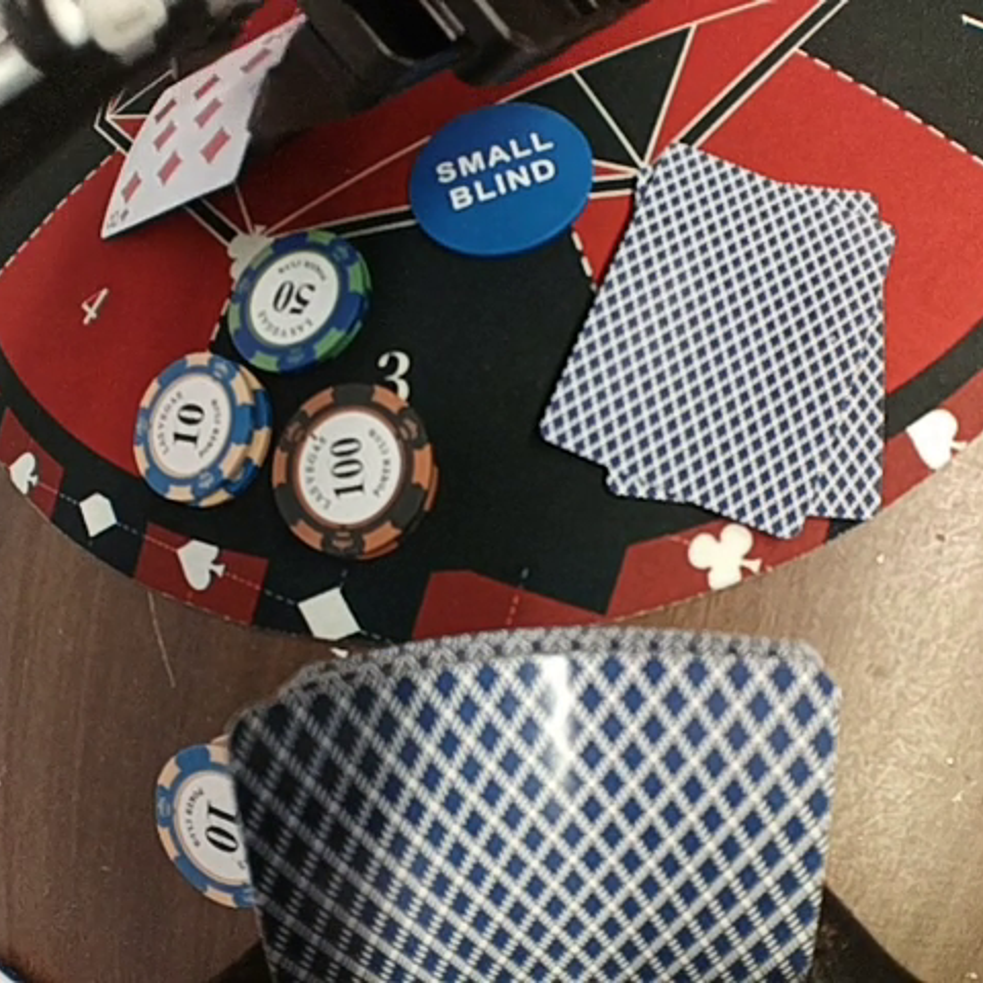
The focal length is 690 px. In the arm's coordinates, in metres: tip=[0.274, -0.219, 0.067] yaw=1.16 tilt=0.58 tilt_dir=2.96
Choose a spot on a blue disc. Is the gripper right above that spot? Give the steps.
Blue disc: at (504, 179)
Where the gripper would land: (568, 869)
Offset right in the picture: about -0.024 m
Offset up in the picture: about 0.146 m
Picture right, in the arm's axes = (cos(yaw), sin(yaw)) = (cos(1.16), sin(1.16)) = (0.399, 0.917)
Picture up, in the arm's axes = (-sin(yaw), cos(yaw)) = (-0.917, 0.399)
Move = offset right * picture right + offset up * picture up = -0.024 * (0.399, 0.917) + 0.146 * (-0.917, 0.399) = (-0.143, 0.036) m
Target = tip + move = (0.274, -0.219) + (-0.143, 0.036) = (0.131, -0.183) m
Distance to move = sqrt((-0.143)^2 + 0.036^2) = 0.147 m
Lined up (within 0.02 m)? 0.147 >= 0.02, so no
